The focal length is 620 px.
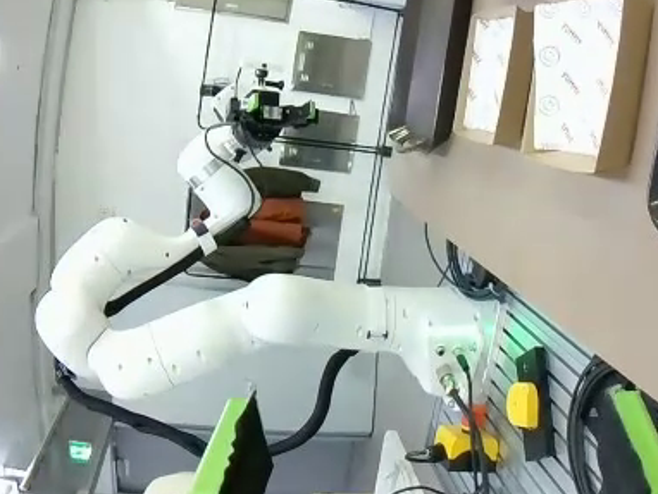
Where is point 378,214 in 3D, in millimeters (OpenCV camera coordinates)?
(350, -235, 4474)

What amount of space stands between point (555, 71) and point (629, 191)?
0.459ft

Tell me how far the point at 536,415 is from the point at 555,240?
0.336 metres

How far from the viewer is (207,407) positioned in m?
4.608

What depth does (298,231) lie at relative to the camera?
4.213m

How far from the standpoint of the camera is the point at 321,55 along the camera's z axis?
4270 millimetres

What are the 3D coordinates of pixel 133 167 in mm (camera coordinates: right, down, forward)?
(-1380, -542, 4224)

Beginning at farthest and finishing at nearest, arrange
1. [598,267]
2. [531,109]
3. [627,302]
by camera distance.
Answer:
[531,109], [598,267], [627,302]

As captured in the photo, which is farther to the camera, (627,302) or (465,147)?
(465,147)

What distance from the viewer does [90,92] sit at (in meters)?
4.108

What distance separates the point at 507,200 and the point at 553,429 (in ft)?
1.067

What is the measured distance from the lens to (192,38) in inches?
162.92

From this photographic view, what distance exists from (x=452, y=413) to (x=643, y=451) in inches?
37.18

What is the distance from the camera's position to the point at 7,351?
3.512 m

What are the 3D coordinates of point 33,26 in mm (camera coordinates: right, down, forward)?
(-1835, -1303, 3360)

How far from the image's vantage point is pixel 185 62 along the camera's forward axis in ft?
13.645

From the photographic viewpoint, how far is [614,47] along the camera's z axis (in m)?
0.407

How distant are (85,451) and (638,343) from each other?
4.635 meters

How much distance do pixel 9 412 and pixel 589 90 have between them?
3.983 metres

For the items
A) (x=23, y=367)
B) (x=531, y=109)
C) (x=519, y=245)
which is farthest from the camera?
(x=23, y=367)

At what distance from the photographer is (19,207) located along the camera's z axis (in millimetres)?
3595

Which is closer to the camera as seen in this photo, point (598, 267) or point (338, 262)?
point (598, 267)

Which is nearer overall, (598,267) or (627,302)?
(627,302)
